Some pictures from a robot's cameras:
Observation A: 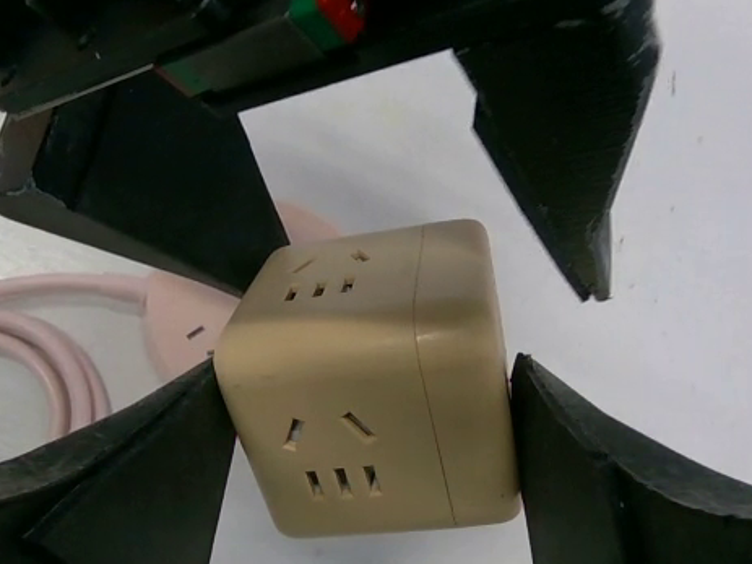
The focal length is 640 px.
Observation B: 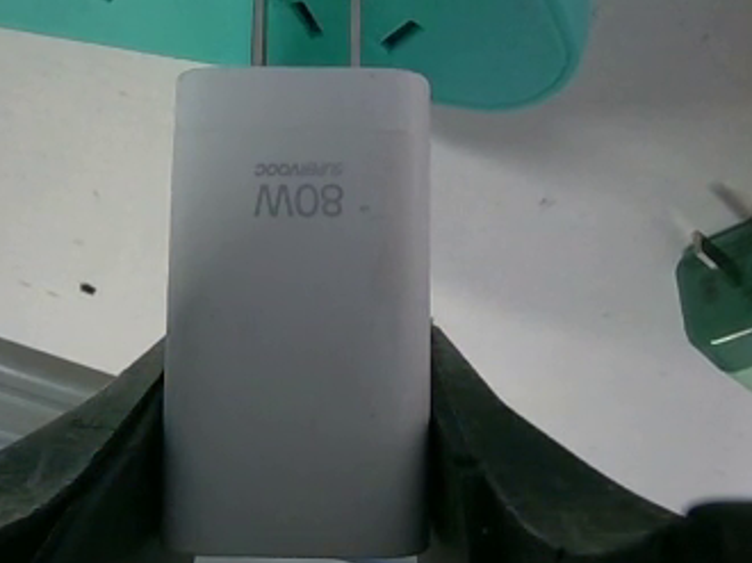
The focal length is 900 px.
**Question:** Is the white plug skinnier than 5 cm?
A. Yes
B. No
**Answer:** A. Yes

